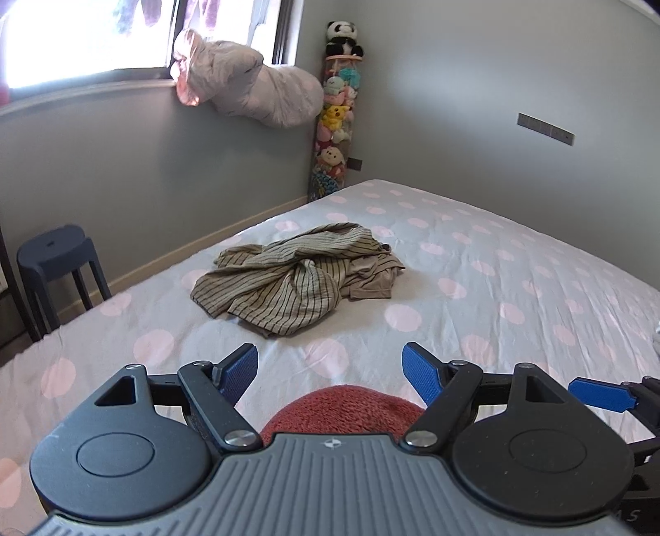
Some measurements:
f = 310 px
What is the distance between the camera and the bed at pixel (516, 289)?
68.4 cm.
What is the distance between the bed at pixel (516, 289) and the striped shirt at pixel (297, 280), measured point to point?
55.2 cm.
Tell me the distance between the camera and pixel (482, 82).
164.0 cm.
Depth of the red fuzzy garment at pixel (345, 406) from the viewer?
18.3 cm.
Find the distance between pixel (428, 386) and the pale bundled quilt at pixel (256, 93).
163.5 cm.
